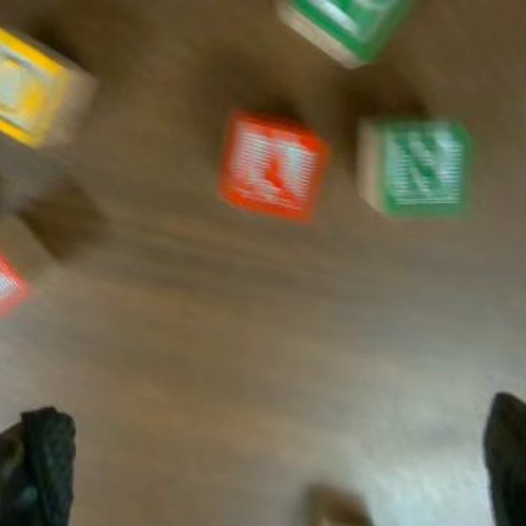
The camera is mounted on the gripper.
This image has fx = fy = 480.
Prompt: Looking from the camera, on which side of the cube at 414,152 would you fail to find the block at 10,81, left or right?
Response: right

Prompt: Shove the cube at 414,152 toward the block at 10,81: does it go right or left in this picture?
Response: left

